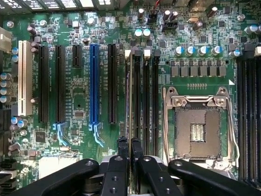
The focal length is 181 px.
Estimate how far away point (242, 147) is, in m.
0.193
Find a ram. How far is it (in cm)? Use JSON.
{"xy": [128, 97], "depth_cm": 19.8}
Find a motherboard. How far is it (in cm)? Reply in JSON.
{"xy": [78, 100], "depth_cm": 21.3}
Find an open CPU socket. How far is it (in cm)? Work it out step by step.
Pixel: (197, 130)
Edge pixels: (164, 129), (233, 129)
Size in the image = 233 − 164 = 69 px
Physical size ≈ 7.5 cm
Distance = focal length × physical size ÷ size in the image = 181 × 7.5 ÷ 69 = 19.7 cm
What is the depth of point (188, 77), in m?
0.203
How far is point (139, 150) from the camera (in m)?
0.132
